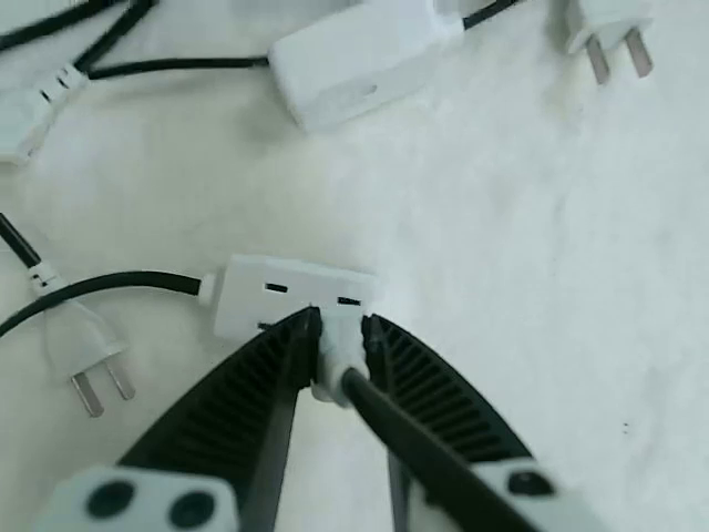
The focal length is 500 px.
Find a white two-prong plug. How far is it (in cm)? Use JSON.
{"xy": [80, 338], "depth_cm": 16.9}
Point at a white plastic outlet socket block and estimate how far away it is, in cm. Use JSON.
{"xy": [261, 290], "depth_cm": 16.4}
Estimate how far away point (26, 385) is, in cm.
17.9
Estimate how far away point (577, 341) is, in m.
0.160
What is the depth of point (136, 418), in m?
0.174
